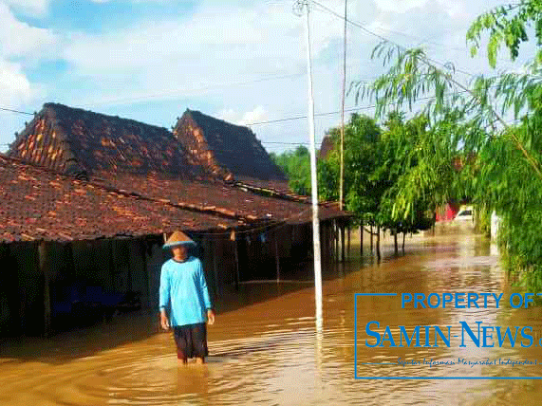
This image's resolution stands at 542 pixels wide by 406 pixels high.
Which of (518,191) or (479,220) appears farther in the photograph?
(479,220)

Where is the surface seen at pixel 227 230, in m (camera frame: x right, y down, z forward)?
(-1.08, 0.67, 16.48)

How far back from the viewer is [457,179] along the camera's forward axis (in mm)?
8478

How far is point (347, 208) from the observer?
26.7 metres

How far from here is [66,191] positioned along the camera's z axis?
14.1 metres

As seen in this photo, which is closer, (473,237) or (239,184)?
(239,184)

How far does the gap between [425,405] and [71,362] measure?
17.4 feet

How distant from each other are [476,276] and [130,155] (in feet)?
37.1

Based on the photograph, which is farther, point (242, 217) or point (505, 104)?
point (242, 217)

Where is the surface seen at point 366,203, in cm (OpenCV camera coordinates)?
(382, 2, 2640)

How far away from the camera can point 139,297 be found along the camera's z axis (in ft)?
49.2

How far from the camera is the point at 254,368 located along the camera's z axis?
851 cm

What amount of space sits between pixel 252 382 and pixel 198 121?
21.8 m

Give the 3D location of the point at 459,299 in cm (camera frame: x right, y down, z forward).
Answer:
(414, 211, 1453)

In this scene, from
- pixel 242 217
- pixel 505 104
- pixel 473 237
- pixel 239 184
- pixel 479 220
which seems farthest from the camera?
pixel 473 237

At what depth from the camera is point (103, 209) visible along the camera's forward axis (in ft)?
44.1

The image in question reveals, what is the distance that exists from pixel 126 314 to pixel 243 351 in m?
5.30

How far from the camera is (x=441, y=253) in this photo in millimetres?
27950

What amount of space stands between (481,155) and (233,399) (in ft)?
13.4

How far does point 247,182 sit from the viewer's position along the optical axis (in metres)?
26.0

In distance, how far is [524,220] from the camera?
9.45 m

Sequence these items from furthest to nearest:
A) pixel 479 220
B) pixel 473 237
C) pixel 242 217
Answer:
pixel 473 237, pixel 242 217, pixel 479 220

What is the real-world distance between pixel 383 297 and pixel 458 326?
14.2 ft
